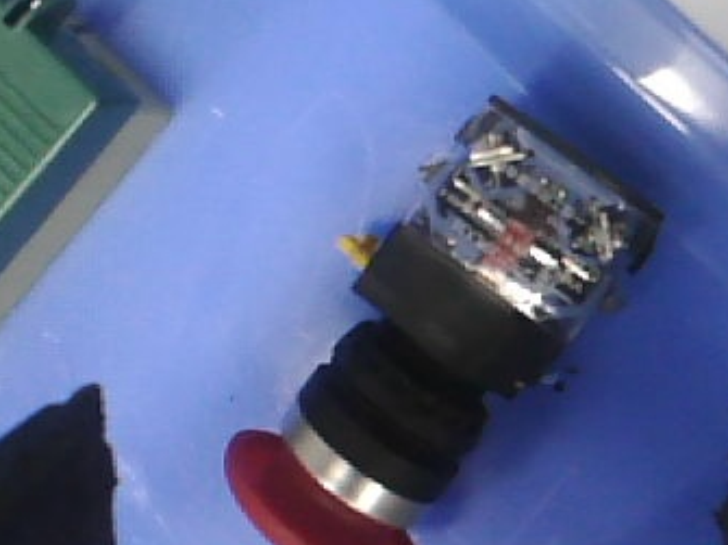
Tell me which of the spot at (x=429, y=46) and the spot at (x=470, y=229) is more distant from the lens.
the spot at (x=429, y=46)

What distance is the spot at (x=331, y=118) from the camera at in millimetres?
about 202 millimetres

What's the camera's distance to the spot at (x=29, y=355) in millimetres?
about 221 millimetres

The spot at (x=277, y=368) or the spot at (x=633, y=51), which one's closer?
the spot at (x=633, y=51)

need distance the spot at (x=633, y=51) to the spot at (x=331, y=118)
Report lengths in millimetres.
about 64 millimetres

What depth would a depth sensor at the camera report for the spot at (x=179, y=233) in millimetres?
about 211 millimetres

I need the actual distance from the spot at (x=277, y=368) to the spot at (x=470, y=229), not the on-screen one. Report lengths in millimetres.
about 59 millimetres

